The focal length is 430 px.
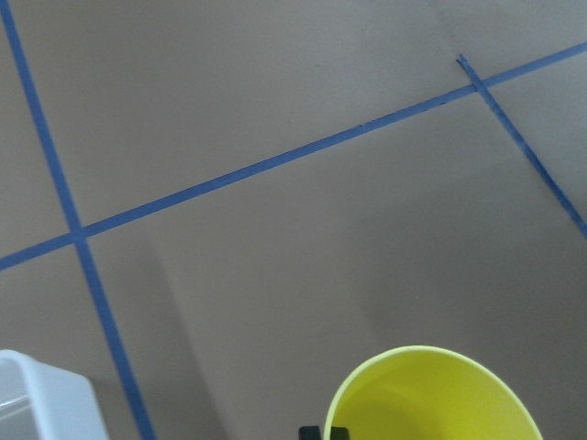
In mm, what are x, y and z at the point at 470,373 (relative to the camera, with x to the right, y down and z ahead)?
(80, 69, 194)

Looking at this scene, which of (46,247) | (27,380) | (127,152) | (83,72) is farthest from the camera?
(83,72)

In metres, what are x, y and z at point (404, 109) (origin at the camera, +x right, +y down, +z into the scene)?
(0.106, -0.109, 0.411)

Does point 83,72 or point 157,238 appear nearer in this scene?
point 157,238

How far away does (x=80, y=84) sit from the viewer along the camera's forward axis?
0.393 metres

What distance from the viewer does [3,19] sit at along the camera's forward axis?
0.412 m

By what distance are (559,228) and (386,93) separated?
200 mm

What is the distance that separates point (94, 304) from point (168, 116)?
0.575 ft

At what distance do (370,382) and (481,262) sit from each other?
0.648ft

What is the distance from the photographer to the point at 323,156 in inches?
15.23

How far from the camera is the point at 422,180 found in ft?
1.266

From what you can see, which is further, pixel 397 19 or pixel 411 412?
pixel 397 19

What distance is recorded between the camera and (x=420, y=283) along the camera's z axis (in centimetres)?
35.2

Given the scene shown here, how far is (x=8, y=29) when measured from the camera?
1.338 ft

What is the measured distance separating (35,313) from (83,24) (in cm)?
28.0

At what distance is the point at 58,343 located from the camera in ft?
1.033

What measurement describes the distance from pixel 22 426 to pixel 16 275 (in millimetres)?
110

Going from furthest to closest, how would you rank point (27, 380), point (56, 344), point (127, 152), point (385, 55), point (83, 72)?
point (385, 55) > point (83, 72) > point (127, 152) > point (56, 344) > point (27, 380)

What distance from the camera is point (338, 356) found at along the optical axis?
12.89 inches

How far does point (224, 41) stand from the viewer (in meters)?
0.423

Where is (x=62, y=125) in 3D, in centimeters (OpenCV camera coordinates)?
(-20.5, -8.6, 37.7)

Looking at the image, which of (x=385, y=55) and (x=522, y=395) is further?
(x=385, y=55)

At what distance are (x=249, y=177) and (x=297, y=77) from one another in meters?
0.117
